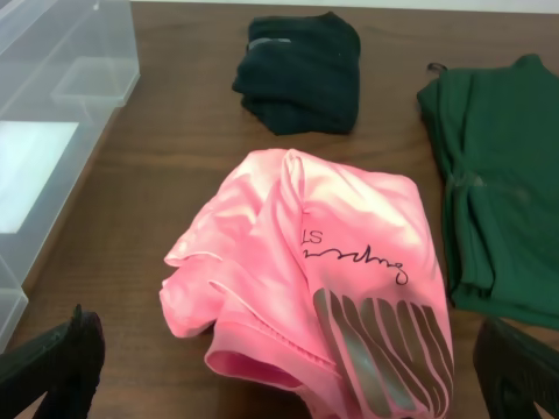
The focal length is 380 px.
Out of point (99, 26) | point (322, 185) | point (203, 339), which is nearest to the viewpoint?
point (322, 185)

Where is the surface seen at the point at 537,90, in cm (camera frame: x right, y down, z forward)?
(21.5, -10.0, 30.7)

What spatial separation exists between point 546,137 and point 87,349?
347 mm

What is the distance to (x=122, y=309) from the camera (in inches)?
9.15

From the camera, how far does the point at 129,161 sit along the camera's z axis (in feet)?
1.040

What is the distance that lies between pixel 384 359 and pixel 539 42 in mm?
544

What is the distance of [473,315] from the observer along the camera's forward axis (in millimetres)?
234

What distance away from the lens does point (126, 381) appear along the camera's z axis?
0.206m

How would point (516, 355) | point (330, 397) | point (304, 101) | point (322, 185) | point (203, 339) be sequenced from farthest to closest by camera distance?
point (304, 101) → point (203, 339) → point (322, 185) → point (330, 397) → point (516, 355)

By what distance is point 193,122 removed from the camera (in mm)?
354

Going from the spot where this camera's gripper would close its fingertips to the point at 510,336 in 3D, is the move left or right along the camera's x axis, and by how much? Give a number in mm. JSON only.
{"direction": "right", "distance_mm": 49}

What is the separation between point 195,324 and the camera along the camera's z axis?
0.590ft

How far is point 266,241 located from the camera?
174 millimetres

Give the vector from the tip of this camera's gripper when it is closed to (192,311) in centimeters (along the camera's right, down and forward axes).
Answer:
(-4.2, 1.3, 8.1)

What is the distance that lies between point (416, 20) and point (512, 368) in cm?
55.6

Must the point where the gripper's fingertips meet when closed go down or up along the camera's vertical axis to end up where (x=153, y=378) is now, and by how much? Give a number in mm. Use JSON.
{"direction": "down", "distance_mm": 58}

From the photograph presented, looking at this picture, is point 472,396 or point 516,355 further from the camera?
point 472,396

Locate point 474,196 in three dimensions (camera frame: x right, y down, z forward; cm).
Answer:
(13.1, -0.9, 25.0)

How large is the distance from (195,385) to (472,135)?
0.264 m

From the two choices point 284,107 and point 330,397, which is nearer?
point 330,397

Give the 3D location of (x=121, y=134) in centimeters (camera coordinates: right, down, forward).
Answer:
(-14.1, -6.7, 33.9)

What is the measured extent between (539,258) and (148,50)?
437 millimetres

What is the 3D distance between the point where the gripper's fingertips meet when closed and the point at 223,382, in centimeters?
13.0

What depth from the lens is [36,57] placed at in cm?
20.7

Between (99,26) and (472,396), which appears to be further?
(99,26)

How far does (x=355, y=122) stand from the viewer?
14.37 inches

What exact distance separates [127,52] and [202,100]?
0.261 feet
